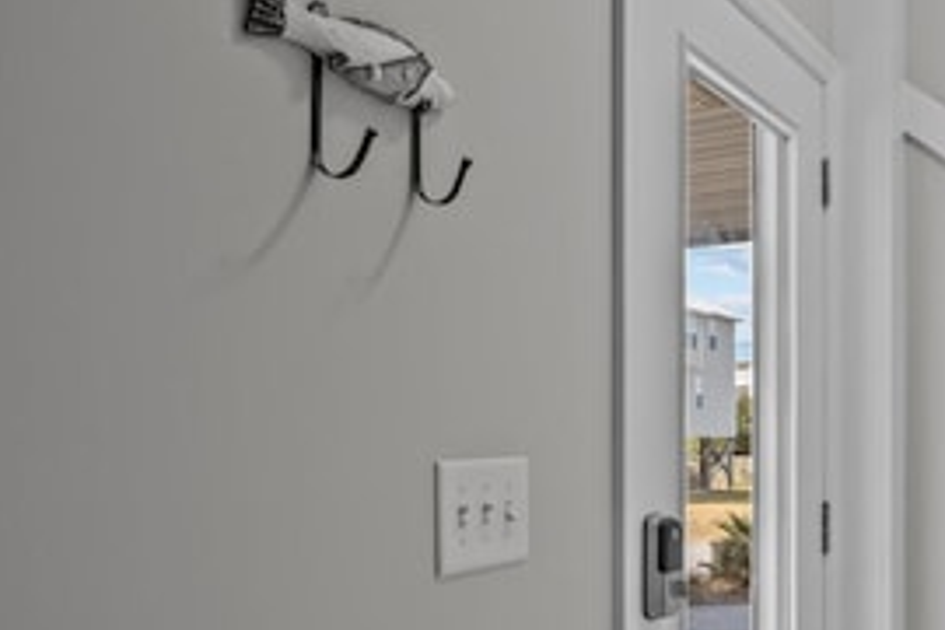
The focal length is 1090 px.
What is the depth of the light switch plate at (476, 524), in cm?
119.9
